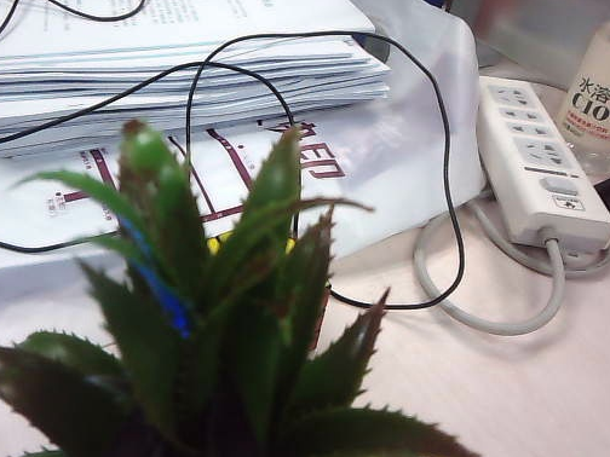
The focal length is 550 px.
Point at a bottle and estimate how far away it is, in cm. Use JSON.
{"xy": [600, 111], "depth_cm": 42.5}
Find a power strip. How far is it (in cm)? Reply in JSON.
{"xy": [540, 165], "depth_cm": 39.0}
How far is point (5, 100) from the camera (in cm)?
37.5
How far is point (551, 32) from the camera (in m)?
0.557
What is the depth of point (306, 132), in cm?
41.6
